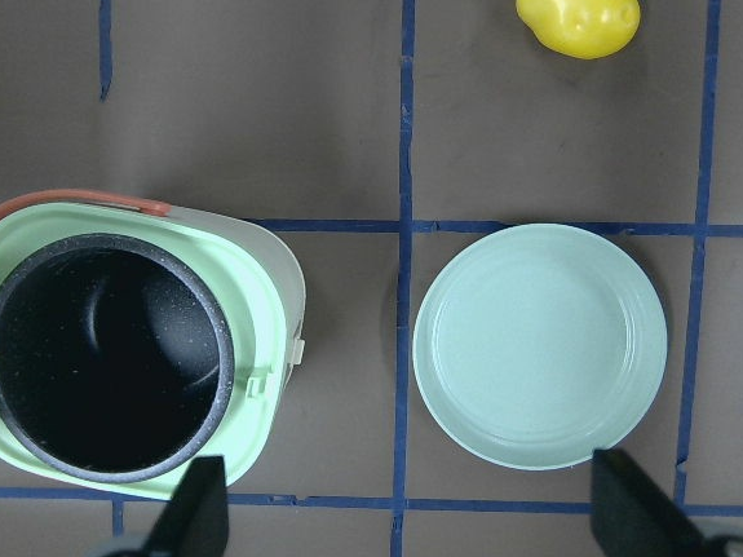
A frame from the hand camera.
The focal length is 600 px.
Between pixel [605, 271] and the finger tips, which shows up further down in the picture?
the finger tips
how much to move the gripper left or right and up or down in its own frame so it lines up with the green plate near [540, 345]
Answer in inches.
5.3 to the right; 2.0 down
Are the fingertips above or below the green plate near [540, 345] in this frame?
below
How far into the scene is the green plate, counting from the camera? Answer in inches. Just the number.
19.2
